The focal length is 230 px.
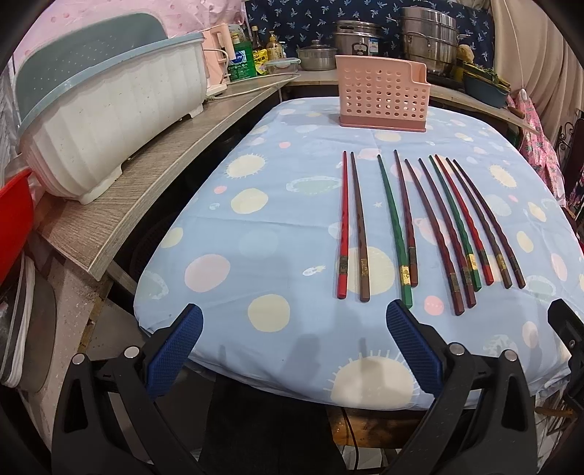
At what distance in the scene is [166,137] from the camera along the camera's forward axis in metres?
0.335

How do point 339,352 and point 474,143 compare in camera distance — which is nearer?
point 339,352

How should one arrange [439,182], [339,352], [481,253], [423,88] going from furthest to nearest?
1. [423,88]
2. [439,182]
3. [481,253]
4. [339,352]

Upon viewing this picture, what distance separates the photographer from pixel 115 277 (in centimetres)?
22.3

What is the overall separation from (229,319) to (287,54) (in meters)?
1.438

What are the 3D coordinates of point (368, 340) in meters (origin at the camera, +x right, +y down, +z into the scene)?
(0.057, 0.078, 0.150)

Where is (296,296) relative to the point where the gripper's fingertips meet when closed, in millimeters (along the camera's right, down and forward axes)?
(4, 15, 53)

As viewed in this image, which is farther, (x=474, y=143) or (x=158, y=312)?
(x=474, y=143)

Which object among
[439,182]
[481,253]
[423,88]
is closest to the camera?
[481,253]

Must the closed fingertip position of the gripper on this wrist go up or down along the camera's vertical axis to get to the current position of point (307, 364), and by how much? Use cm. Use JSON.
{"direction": "down", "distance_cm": 5.8}

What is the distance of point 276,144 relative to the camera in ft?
1.212

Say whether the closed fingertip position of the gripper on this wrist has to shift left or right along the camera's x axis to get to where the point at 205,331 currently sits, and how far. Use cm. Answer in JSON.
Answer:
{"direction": "left", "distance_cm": 7.4}

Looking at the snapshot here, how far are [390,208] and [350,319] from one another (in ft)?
0.445

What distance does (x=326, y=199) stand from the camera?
258 millimetres

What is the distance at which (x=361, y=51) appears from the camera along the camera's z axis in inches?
27.37

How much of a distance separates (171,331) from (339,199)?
223mm

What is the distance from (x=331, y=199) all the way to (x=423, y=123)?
1.002 ft

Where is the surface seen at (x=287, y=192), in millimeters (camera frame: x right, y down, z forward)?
(-6, -55, 275)

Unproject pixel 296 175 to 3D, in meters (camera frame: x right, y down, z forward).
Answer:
(0.005, -0.083, 0.297)

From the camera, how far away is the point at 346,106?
36.8cm

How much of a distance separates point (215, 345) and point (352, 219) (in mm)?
181

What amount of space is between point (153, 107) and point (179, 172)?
14.9 centimetres

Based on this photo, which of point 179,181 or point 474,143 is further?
point 179,181

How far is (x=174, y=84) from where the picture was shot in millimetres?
286

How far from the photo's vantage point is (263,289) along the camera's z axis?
191 mm

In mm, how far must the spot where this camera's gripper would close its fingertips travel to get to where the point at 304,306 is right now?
52

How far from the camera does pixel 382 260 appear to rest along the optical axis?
0.638ft
